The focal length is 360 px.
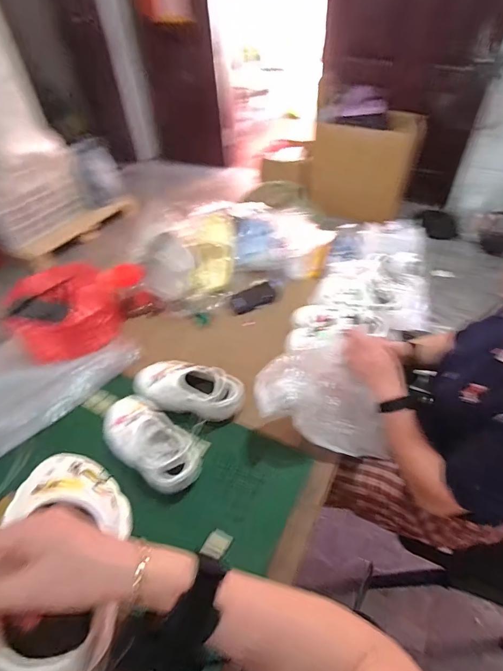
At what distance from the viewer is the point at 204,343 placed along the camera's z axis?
1.123 m

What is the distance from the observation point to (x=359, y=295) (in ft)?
3.436

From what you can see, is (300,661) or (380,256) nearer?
(300,661)

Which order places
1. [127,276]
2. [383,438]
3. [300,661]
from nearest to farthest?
[300,661]
[383,438]
[127,276]

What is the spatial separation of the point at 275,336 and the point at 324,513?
0.769m

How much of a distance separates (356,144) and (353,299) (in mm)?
1941

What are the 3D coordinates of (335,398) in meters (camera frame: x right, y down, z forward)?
(0.188, 0.138, 0.780)

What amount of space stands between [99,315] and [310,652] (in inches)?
36.90

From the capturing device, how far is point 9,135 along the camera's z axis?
219.0 cm

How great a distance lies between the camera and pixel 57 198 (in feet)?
7.958

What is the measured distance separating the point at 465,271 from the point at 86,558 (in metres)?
2.390

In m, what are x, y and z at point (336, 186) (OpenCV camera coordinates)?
(0.625, -1.076, 2.625)

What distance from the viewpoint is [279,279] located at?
3.923ft

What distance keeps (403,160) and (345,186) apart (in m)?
0.413

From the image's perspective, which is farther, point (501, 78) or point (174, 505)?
point (501, 78)

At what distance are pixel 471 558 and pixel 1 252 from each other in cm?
268.3

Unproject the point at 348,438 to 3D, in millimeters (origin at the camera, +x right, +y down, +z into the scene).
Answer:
(217, 228, 779)

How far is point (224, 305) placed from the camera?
1.160 metres

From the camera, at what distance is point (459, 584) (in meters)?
0.846

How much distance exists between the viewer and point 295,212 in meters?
1.363

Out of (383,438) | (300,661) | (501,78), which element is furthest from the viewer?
(501,78)

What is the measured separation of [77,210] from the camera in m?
2.603
